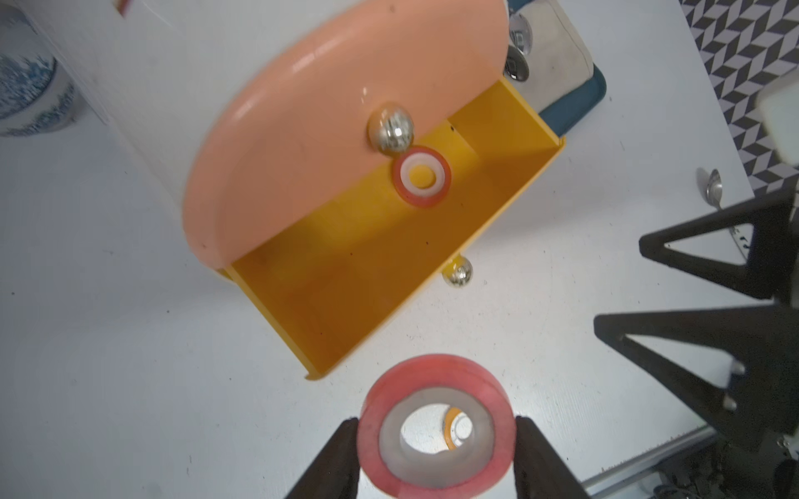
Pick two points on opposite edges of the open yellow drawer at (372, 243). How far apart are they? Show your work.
True size ≈ 22.8 cm
Edge pixels: (271, 325), (536, 113)
Size in pixels = √((536 − 271)² + (325 − 113)²) = 339 px
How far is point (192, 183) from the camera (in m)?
0.104
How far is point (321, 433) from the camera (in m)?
0.298
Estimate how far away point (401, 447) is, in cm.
8.9
